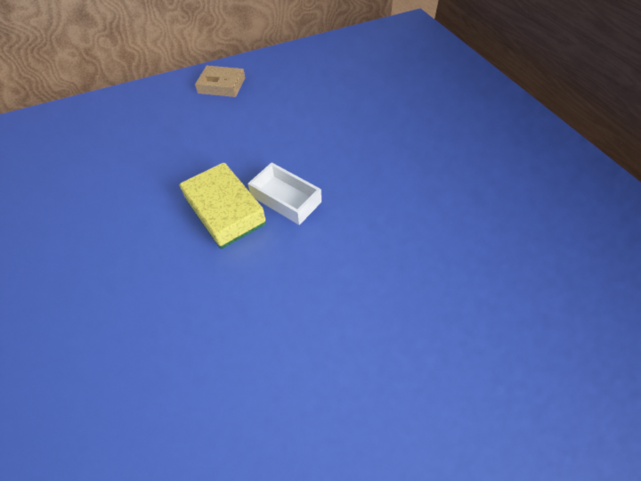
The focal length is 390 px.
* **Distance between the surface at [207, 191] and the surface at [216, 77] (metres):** 0.281
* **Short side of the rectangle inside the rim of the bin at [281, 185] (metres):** 0.041
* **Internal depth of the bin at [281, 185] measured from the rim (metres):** 0.022
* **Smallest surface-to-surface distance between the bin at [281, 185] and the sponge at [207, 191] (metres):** 0.007
